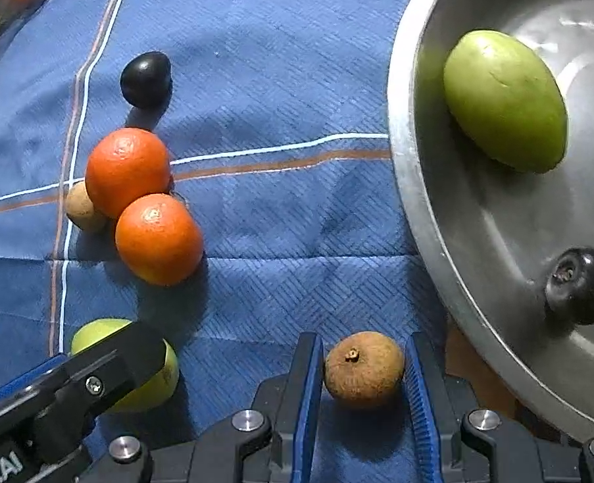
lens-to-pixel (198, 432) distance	0.151 m.
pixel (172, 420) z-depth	0.156 m.
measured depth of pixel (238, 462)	0.068 m.
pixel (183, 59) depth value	0.183 m.
